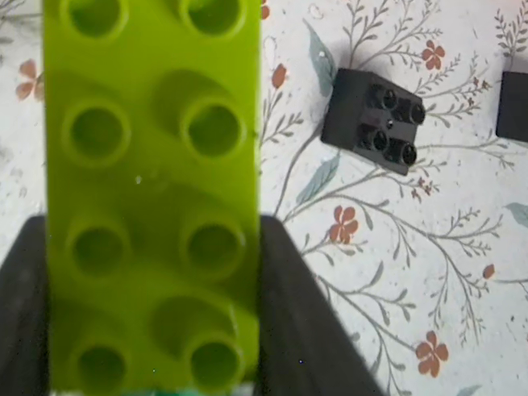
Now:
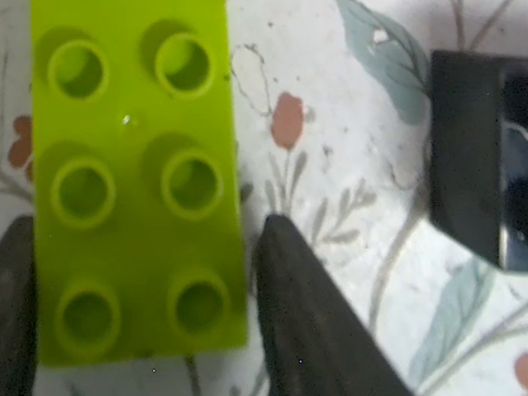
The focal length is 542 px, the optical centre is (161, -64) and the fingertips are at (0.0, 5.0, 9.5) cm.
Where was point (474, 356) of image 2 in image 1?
[320, 201]
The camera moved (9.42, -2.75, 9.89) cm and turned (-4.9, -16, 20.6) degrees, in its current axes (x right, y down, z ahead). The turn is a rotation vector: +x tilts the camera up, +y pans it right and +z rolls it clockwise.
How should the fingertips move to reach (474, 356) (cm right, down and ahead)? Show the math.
Same point in image 1: (320, 201)
Lens distortion: small
With the camera's turn undone = (320, 201) rotated by (4.9, 16, -20.6) degrees = (583, 74)
Disparity in y = 74 - 356 = -282 px
Pixels from centre = 74 - (-64) = 138 px
Depth = (focal length · move down - pixels from centre · move ahead) / disparity = (542 · (-2.75) - 138 · 9.89) / (-282) = (-1490.5 - 1364.82) / (-282) = -2855.32 / (-282) = 10.1 cm
Right of the camera ≈ 5.9 cm
Down from the camera ≈ 7.4 cm
From the fingertips = (right, down, depth) - fingertips = (5.9, 7.4, 10.1) - (0.0, 5.0, 9.5) = (5.9, 2.4, 0.6) cm
Would the fingertips close on that exact spot? no
